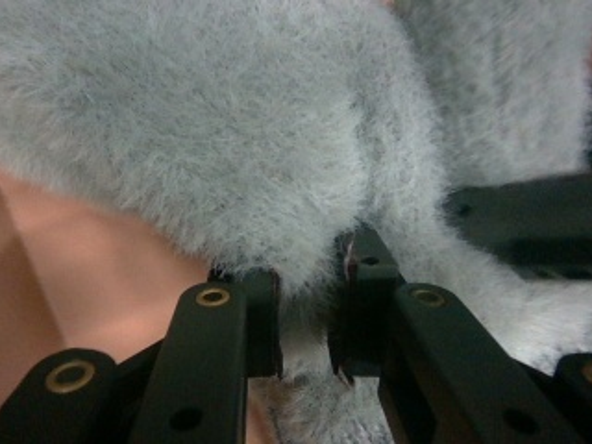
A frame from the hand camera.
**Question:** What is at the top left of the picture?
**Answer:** It is a grey, fuzzy piece of fabric.

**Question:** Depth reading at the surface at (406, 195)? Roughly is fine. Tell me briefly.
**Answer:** 4 inches, roughly.

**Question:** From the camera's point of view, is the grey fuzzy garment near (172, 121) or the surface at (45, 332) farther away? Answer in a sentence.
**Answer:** The more distant is the surface at (45, 332).

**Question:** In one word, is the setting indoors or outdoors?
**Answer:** Indoors

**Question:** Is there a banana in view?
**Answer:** No, there is no banana in view.

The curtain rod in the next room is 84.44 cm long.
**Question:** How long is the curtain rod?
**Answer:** 84.44 cm

